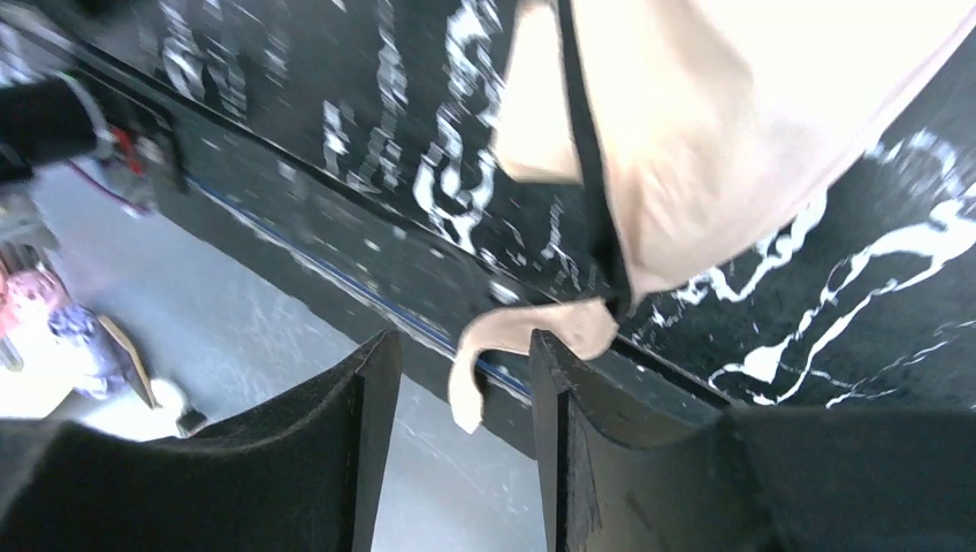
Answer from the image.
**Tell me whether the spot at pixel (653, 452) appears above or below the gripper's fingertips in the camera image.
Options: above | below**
below

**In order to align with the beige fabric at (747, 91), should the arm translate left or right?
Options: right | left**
right

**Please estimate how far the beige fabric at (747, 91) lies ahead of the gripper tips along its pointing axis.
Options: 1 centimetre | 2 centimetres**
2 centimetres

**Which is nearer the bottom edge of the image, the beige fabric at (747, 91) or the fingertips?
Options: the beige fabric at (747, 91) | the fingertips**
the fingertips

